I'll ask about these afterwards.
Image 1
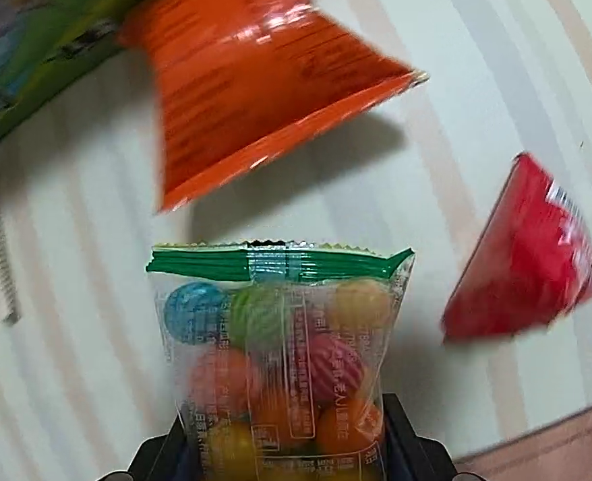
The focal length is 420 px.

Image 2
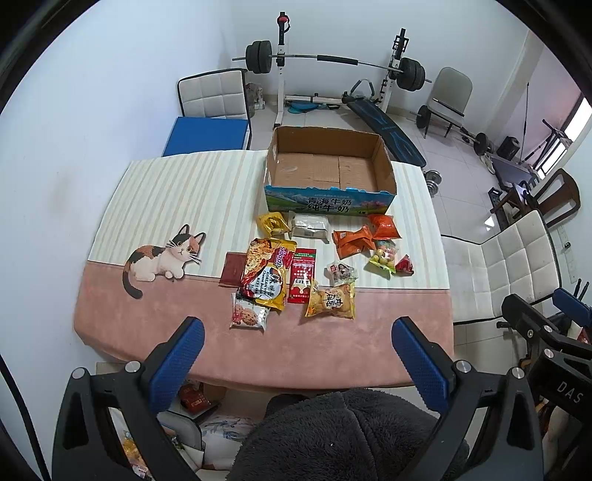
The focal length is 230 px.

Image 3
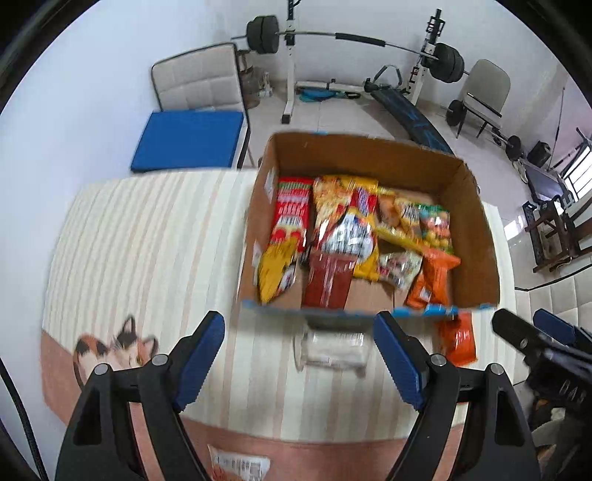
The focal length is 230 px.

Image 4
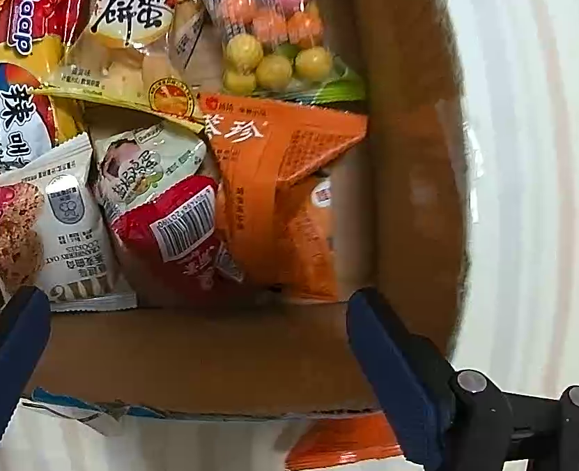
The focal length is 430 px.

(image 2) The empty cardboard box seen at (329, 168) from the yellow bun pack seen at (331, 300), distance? approx. 434 mm
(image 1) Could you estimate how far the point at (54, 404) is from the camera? approx. 167 mm
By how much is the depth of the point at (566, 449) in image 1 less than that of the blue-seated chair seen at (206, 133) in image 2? 923 mm
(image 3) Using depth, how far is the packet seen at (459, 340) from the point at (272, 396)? approx. 292 mm
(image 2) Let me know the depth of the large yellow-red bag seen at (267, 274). approx. 533 mm
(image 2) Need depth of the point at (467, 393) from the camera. approx. 50 mm
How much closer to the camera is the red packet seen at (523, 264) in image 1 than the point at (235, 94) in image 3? 652 mm
